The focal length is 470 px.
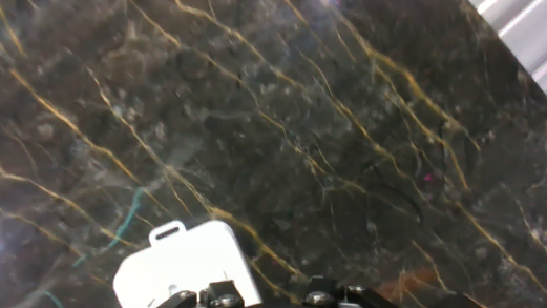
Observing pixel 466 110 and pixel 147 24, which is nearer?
pixel 147 24

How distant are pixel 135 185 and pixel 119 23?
0.100 metres

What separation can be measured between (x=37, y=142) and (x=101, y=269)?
0.287 feet

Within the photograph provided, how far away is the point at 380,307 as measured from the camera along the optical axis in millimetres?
138

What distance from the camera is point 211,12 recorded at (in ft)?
0.980

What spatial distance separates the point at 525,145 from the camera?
1.089ft

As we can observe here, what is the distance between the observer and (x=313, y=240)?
317mm

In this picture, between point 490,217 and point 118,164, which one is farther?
point 490,217

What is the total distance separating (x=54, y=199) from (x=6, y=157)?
0.121 ft

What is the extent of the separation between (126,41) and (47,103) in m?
0.060

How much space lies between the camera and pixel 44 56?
0.288 meters

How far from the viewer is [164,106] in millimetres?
299

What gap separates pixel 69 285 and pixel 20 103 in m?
0.115

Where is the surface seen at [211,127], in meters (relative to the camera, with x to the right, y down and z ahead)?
(-0.040, -0.017, 0.304)

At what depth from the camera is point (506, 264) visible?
33.5 cm

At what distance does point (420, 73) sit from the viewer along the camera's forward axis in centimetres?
31.9

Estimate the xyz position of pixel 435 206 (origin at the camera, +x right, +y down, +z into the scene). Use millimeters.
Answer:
(112, 36, 326)

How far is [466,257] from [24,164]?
0.971 ft

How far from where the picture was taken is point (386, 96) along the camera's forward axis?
0.317 metres

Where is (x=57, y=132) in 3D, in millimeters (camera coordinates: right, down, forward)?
(-131, -13, 292)

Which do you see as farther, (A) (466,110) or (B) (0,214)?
(A) (466,110)
